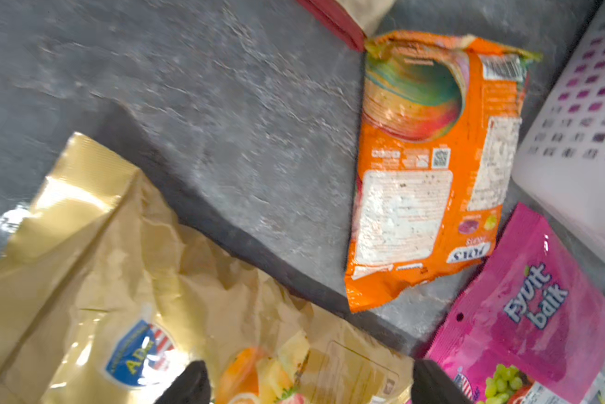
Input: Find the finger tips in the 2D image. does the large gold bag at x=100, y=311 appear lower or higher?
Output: Higher
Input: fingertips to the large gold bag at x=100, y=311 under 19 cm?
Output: Yes
